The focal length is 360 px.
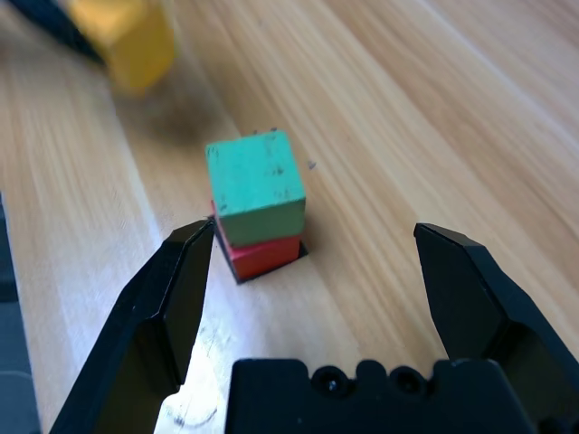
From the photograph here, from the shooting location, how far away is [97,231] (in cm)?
24.2

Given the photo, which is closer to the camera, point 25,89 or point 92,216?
point 92,216

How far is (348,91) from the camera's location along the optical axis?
11.94 inches

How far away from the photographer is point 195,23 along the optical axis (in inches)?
13.65

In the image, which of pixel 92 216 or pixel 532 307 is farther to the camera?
pixel 92 216

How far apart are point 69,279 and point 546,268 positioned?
0.996 ft

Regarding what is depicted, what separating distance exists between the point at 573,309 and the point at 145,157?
301 millimetres

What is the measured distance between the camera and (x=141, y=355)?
0.250 ft

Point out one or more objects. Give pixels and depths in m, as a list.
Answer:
- green block (254, 185): 0.170 m

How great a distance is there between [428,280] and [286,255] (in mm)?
112

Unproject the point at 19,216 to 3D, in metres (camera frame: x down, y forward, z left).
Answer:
(0.000, 0.247, 0.185)

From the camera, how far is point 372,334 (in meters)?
0.210

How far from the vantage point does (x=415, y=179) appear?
0.260m

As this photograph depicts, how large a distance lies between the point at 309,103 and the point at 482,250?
22.7 cm

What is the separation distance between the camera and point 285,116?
0.291 meters

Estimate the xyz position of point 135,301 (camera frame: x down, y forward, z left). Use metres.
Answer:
(0.020, 0.082, 0.034)

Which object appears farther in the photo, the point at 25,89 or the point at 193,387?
the point at 25,89

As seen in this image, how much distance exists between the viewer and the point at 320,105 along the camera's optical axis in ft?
0.972
